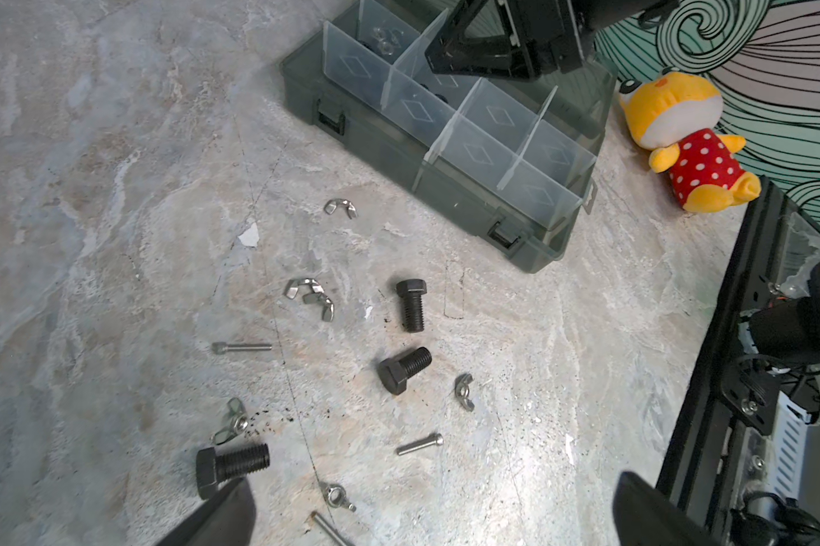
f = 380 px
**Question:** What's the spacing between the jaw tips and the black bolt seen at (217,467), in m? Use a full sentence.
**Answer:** The black bolt seen at (217,467) lies roughly 0.202 metres from the fingertips.

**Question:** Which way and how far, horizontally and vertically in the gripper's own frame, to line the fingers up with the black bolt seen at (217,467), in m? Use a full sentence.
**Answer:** In the gripper's frame, pointing the fingers straight at the black bolt seen at (217,467) calls for a shift of 0.135 metres to the left and 0.117 metres down.

